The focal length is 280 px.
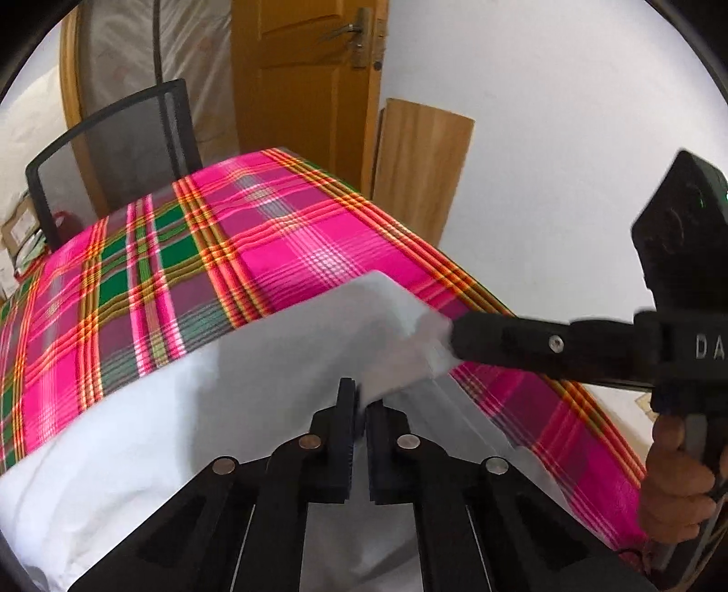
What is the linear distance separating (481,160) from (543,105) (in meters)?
0.26

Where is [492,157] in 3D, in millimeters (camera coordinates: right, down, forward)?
(362, -439, 644)

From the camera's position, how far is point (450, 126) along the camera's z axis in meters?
0.66

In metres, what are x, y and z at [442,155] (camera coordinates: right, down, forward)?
(0.241, -0.480, 0.739)

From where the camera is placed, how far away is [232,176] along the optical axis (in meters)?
0.30

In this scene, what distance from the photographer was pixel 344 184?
0.29m

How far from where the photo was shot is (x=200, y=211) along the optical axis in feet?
0.81

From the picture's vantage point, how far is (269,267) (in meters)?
0.20

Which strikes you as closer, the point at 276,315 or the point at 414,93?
the point at 276,315

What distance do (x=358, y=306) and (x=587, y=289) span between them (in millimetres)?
802

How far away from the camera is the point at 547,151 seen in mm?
517

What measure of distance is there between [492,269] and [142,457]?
0.98 meters

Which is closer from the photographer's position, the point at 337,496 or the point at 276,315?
the point at 337,496

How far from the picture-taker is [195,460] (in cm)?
10.8

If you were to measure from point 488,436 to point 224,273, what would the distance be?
0.689ft

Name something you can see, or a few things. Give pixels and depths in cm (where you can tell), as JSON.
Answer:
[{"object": "white garment", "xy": [219, 410], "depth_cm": 12.7}, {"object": "black mesh chair", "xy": [118, 146]}, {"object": "wooden door", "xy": [310, 91], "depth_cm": 66.5}, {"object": "wooden board", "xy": [419, 169], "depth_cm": 81.0}]

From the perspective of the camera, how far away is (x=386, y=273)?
0.672 feet

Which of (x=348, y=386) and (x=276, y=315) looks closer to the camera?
(x=348, y=386)
